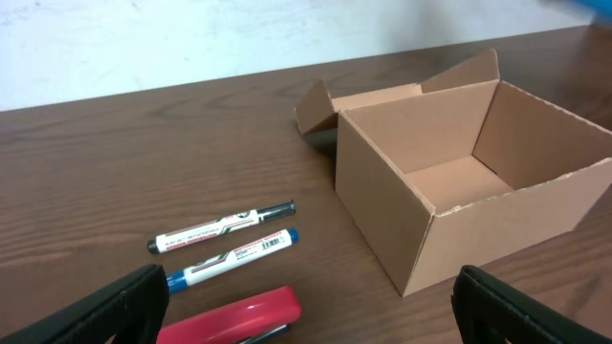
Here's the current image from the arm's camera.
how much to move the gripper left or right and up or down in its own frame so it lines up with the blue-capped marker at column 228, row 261 left by 6.7 cm, down by 11.1 cm
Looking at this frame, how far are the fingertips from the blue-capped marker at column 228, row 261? ~18.5 cm
